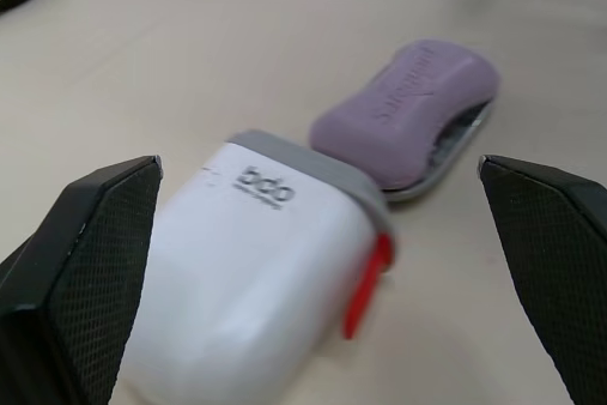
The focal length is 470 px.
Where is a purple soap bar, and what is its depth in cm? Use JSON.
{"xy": [384, 131], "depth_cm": 16.3}
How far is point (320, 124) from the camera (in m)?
0.180
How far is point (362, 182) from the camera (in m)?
0.143
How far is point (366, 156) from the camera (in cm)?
16.6
